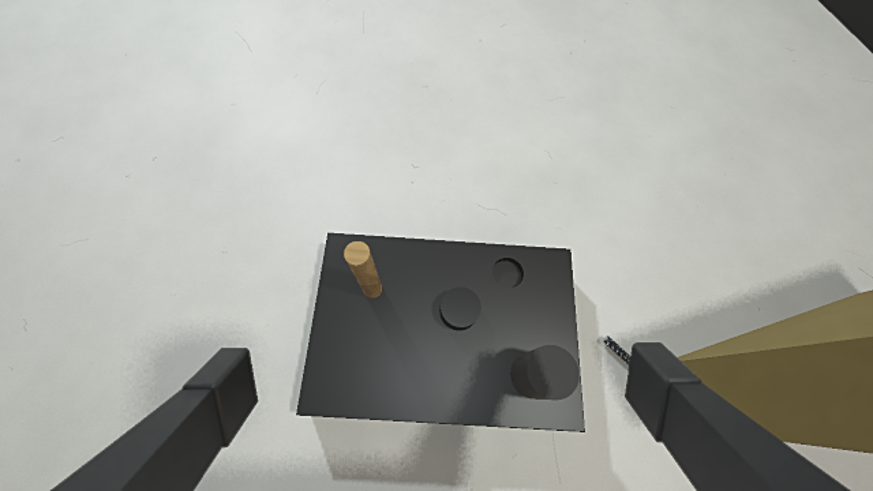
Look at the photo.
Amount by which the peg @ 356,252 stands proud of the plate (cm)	5.4
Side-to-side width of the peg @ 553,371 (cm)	2.2
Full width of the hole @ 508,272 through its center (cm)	1.7
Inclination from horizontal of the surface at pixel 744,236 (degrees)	0
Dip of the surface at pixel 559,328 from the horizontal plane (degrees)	0
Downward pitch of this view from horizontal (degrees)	69
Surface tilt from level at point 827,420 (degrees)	90
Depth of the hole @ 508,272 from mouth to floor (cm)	0.6
